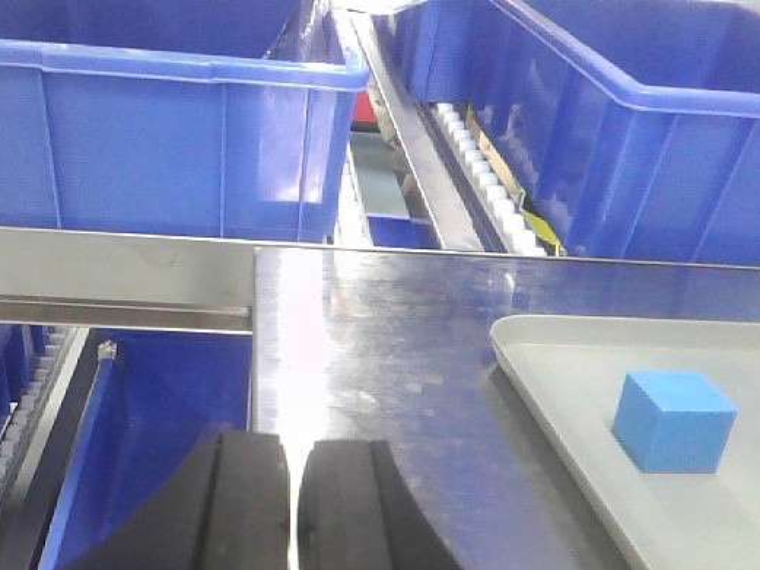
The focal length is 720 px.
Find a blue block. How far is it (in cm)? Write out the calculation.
Position in the image: (673, 422)
Opposite edges: (674, 371), (674, 471)
Span in pixels = 471 - 371 = 100 px
Actual span ~ 4.9 cm
Distance = focal length * actual span / span in pixels = 720 * 4.9 / 100 = 35.3 cm
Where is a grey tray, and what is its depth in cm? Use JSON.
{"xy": [689, 531], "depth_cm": 31.4}
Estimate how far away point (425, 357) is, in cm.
43.5
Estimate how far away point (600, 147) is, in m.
0.603
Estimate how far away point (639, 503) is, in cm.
32.9
